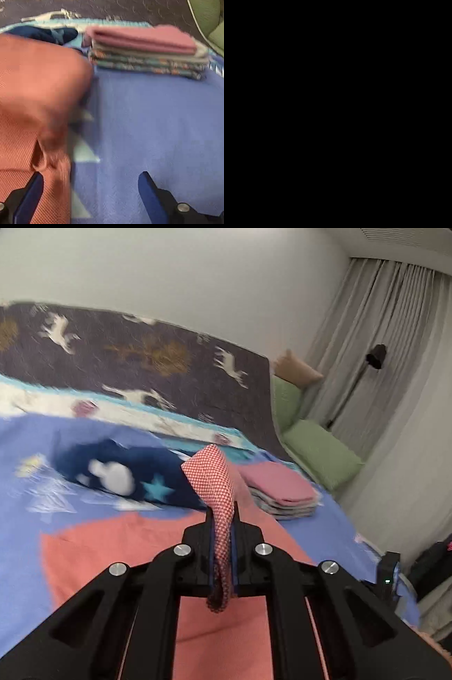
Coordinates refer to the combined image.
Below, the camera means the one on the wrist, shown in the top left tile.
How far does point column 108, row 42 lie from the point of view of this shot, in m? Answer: 0.238
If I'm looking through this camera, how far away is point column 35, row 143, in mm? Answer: 129
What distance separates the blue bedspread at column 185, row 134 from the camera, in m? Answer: 0.176
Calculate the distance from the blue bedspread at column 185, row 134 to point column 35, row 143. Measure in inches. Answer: 6.1
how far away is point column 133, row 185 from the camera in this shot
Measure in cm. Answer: 12.9
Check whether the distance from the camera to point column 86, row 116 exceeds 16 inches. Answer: no
